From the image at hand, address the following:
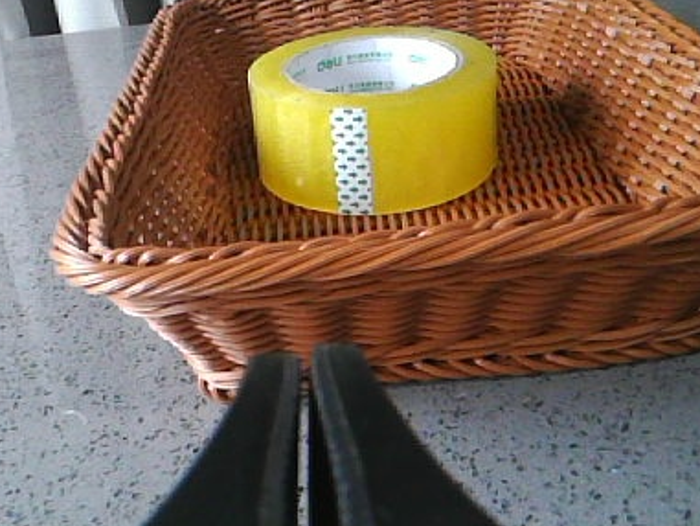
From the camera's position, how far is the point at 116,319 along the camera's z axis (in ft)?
1.16

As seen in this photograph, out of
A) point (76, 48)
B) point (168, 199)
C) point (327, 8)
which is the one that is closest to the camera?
point (168, 199)

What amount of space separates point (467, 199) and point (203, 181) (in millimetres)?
118

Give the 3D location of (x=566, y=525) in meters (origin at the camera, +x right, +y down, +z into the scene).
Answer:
(0.057, 0.068, 0.248)

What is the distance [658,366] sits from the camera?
0.980 feet

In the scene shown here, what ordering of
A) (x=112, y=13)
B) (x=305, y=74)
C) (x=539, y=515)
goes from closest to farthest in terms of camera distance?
1. (x=539, y=515)
2. (x=305, y=74)
3. (x=112, y=13)

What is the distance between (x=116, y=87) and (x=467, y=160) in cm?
31.0

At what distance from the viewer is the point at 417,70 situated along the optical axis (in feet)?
1.40

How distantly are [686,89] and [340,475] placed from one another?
1.034 feet

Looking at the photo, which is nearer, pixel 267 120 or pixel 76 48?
pixel 267 120

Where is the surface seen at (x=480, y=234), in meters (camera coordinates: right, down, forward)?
(0.035, -0.008, 0.243)

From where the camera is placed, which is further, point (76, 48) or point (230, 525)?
point (76, 48)

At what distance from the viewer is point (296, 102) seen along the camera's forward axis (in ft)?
1.21

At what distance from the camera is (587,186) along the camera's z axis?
396 millimetres

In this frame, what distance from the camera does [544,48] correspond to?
0.50 meters

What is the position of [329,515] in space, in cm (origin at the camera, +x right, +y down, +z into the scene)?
(-0.2, 2.4, 9.0)

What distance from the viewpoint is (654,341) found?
295 mm

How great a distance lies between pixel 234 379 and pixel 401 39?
0.674 feet

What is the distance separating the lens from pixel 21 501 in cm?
27.5

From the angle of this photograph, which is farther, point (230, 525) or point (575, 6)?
point (575, 6)

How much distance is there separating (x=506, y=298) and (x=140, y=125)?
164 mm

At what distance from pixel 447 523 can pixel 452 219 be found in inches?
12.33

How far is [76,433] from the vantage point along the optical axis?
11.74 inches
